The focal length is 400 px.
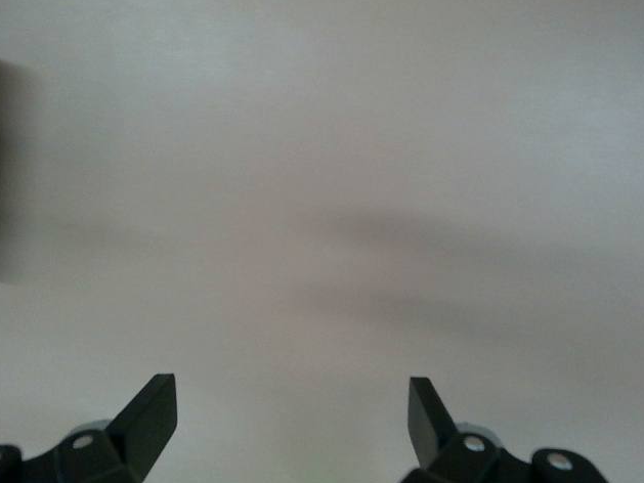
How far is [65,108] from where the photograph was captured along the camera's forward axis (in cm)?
41.7

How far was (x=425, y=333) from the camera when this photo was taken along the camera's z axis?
491 mm

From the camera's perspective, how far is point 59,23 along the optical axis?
0.395 m

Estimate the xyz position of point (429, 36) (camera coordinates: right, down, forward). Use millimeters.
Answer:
(110, -210, 403)

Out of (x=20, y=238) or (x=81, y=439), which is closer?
(x=81, y=439)

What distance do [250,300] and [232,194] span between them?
128 mm

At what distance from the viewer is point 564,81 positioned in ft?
1.366

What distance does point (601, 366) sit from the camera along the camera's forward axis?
1.667 ft

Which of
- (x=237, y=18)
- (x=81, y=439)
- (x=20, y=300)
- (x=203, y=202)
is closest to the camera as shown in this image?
(x=81, y=439)

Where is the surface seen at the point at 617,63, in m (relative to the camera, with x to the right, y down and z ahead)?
(0.311, -0.187, 0.413)

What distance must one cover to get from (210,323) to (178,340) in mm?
47

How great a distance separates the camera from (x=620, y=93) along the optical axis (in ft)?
1.379

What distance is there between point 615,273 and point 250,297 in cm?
44.3

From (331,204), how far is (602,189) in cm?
31.1

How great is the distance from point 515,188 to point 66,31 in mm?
504

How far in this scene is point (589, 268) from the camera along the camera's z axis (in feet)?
1.552

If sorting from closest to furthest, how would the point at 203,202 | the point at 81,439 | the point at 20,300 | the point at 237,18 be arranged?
the point at 81,439
the point at 237,18
the point at 203,202
the point at 20,300

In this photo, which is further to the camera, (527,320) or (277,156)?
(527,320)

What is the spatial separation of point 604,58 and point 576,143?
0.088m

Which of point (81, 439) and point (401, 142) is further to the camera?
point (401, 142)

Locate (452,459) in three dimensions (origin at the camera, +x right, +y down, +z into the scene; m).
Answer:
(0.033, 0.055, 0.098)

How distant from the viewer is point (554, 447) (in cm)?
53.5

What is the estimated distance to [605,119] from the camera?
1.401ft
